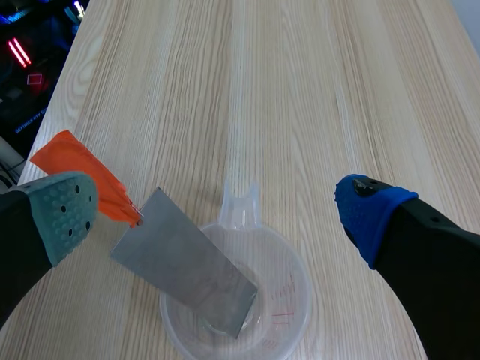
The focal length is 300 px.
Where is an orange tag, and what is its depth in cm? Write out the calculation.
Position in the image: (64, 154)
Opposite edges: (47, 144), (139, 212)
Size in pixels = √((139 − 47)² + (212 − 144)²) = 114 px
Physical size ≈ 5.0 cm
Depth = focal length × physical size / size in pixels = 300 × 5.0 / 114 = 13.2 cm
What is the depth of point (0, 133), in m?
0.863
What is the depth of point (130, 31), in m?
0.398
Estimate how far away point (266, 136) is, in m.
0.344
